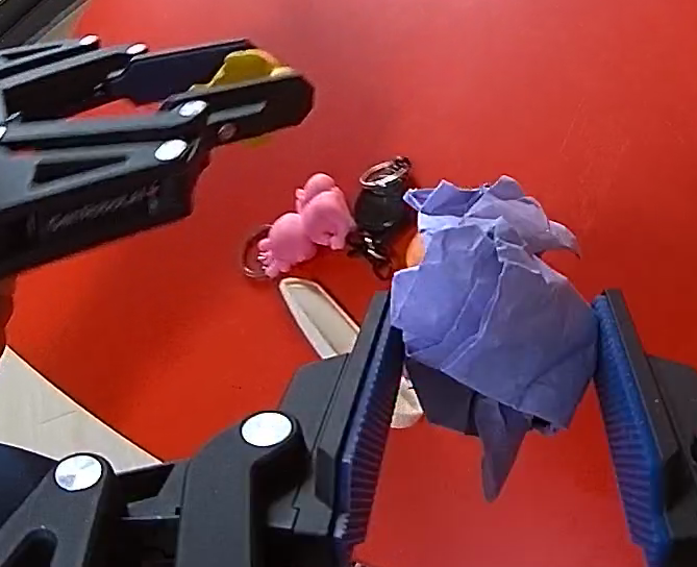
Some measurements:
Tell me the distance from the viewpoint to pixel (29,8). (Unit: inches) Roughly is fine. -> 60in.
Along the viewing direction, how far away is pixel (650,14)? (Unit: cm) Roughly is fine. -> 22cm.
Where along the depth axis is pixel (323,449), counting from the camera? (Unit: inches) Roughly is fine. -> 3in.
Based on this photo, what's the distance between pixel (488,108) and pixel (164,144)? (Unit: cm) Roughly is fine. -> 14cm.
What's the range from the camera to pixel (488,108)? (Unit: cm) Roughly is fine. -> 25cm.
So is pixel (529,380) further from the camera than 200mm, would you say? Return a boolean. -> False
